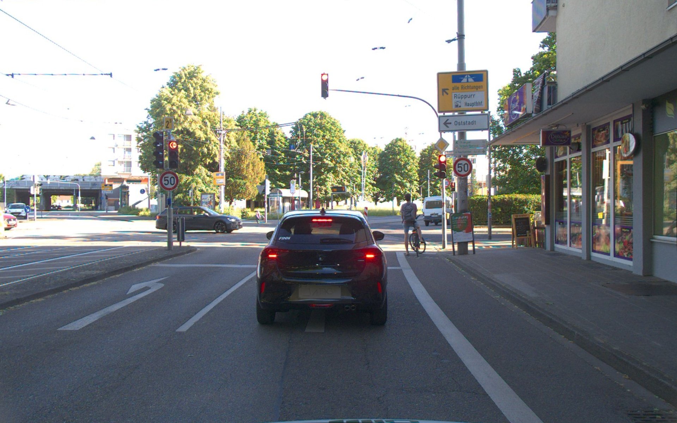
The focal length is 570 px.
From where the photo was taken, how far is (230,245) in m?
21.5

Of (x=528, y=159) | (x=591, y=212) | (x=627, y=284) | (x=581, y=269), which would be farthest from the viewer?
(x=528, y=159)

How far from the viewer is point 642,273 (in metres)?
10.8

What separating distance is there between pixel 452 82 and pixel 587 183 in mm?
5515

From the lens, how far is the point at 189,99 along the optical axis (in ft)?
190

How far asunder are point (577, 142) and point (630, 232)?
11.7ft

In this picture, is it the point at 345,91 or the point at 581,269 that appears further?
the point at 345,91

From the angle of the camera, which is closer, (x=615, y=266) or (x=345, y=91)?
(x=615, y=266)

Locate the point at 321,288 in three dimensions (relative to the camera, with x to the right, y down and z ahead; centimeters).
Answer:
(-27, 93, 688)

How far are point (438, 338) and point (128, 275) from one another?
25.4 ft

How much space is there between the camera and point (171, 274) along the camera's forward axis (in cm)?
1239

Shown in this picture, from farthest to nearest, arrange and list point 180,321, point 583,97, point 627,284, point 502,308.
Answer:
point 583,97 > point 627,284 > point 502,308 > point 180,321

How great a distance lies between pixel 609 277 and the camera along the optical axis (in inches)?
408

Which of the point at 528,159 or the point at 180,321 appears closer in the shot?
the point at 180,321

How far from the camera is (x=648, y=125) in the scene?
10.6 metres

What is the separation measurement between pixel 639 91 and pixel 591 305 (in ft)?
13.8

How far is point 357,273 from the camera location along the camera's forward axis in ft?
22.9

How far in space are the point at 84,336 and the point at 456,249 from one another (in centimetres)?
1512

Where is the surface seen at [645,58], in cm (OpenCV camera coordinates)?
(398, -188, 752)

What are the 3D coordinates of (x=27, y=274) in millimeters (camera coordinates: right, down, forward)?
(-6932, 1378, 12458)

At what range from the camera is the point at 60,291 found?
9.61m

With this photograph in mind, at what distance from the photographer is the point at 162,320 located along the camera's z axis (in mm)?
7523

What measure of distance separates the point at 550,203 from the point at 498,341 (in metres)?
11.2
